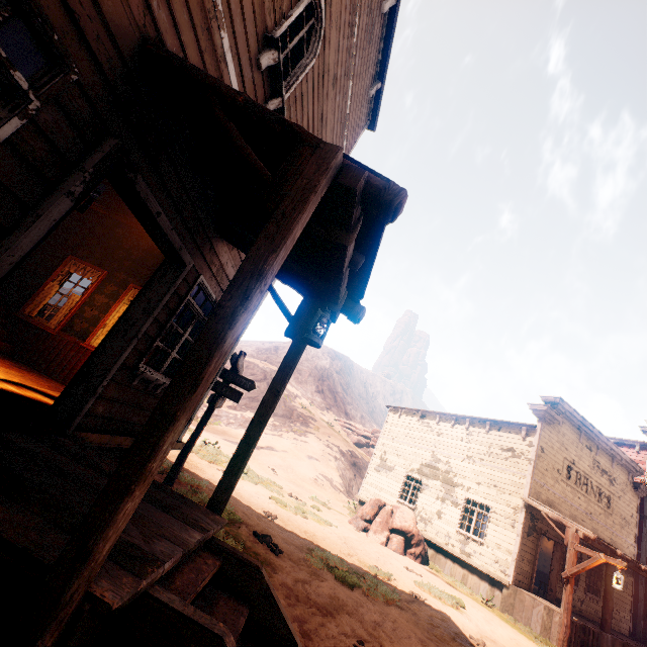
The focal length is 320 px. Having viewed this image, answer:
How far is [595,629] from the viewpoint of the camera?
1118 cm

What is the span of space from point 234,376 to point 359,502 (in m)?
17.0

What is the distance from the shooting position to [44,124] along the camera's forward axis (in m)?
2.14

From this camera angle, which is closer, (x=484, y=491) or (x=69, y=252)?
(x=69, y=252)

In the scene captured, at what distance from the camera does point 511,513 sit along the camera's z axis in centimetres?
1342

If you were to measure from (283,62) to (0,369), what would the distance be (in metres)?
8.00

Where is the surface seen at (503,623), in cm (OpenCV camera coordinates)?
(574, 953, 1029)

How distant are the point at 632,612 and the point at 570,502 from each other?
7.45 metres

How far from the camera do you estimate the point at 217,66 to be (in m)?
3.36

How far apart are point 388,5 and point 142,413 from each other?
31.1 ft

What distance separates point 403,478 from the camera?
18.7m

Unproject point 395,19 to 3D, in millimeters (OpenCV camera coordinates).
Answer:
(1671, -7021, 7477)

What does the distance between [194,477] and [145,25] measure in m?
9.11

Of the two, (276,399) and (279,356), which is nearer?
(276,399)

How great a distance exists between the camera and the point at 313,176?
2051 mm

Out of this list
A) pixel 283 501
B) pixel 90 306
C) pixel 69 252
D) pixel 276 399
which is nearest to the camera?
pixel 276 399

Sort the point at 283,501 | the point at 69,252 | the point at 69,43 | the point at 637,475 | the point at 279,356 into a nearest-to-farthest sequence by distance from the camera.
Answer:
the point at 69,43
the point at 69,252
the point at 283,501
the point at 637,475
the point at 279,356

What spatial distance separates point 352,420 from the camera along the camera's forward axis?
193 feet

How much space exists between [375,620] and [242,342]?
229ft

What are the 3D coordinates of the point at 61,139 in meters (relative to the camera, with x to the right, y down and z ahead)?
(-1.84, -1.29, 2.27)

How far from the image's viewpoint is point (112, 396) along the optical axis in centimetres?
390

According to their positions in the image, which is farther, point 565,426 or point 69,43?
point 565,426

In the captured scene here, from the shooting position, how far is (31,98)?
6.54 ft
